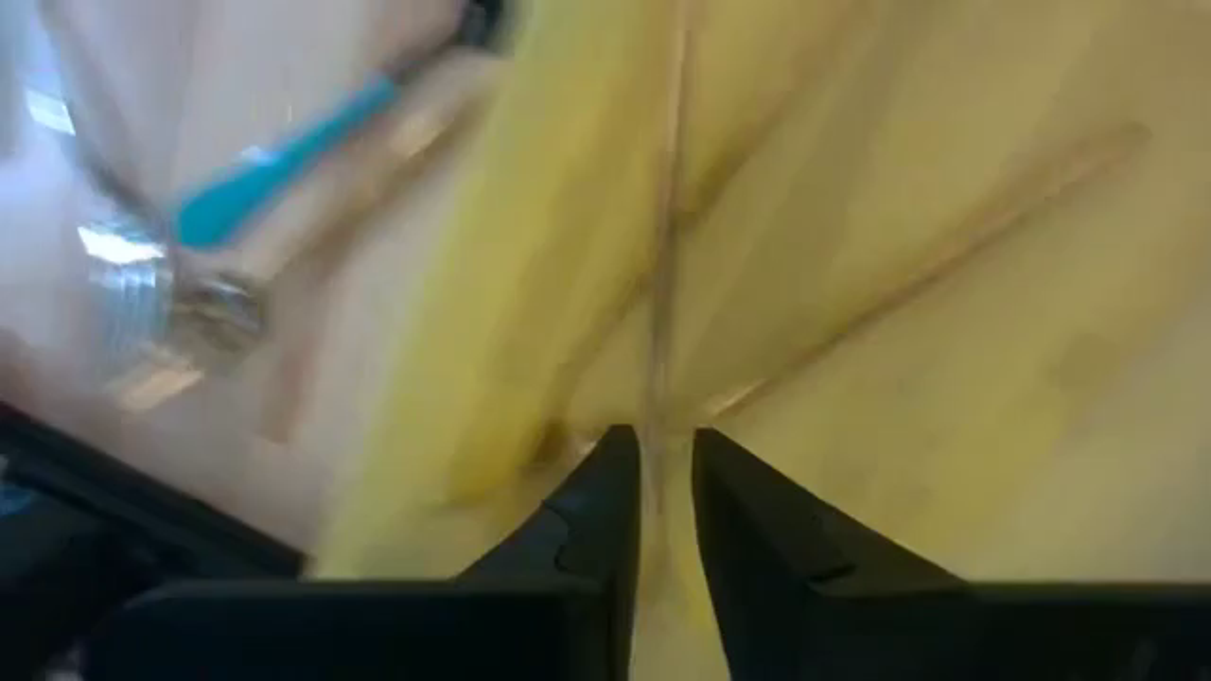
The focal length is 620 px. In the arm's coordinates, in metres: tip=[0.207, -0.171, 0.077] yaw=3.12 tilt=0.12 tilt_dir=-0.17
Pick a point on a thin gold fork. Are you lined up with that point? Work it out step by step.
Thin gold fork: at (668, 284)
Where the gripper would land: (679, 310)
Offset right in the image ≈ -0.004 m
Offset up in the image ≈ 0.009 m
Image right, in the arm's axes = (cos(yaw), sin(yaw)) = (cos(3.12), sin(3.12)) = (-1.000, 0.022)
Image up, in the arm's axes = (-sin(yaw), cos(yaw)) = (-0.022, -1.000)
Move = offset right * image right + offset up * image up = -0.004 * (-1.000, 0.022) + 0.009 * (-0.022, -1.000) = (0.004, -0.009) m
Goal = tip + move = (0.207, -0.171) + (0.004, -0.009) = (0.211, -0.180) m
Length of the move = sqrt(0.004^2 + (-0.009)^2) = 0.010 m
Lined up (within 0.02 m)? 0.010 < 0.02, so yes
